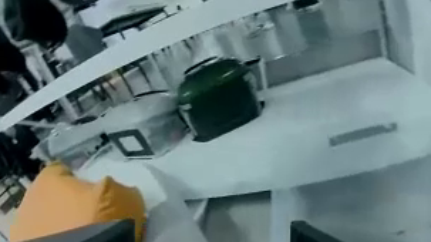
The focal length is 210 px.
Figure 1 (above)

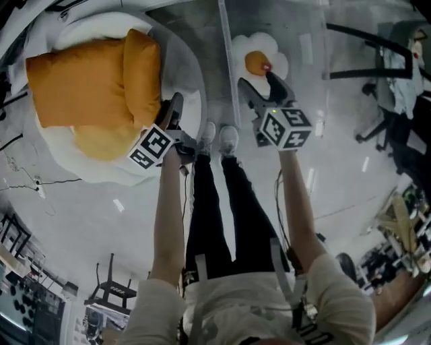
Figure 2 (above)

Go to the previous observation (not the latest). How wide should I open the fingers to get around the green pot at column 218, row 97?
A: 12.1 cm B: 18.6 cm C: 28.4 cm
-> C
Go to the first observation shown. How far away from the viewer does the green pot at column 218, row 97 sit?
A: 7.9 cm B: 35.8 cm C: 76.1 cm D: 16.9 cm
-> C
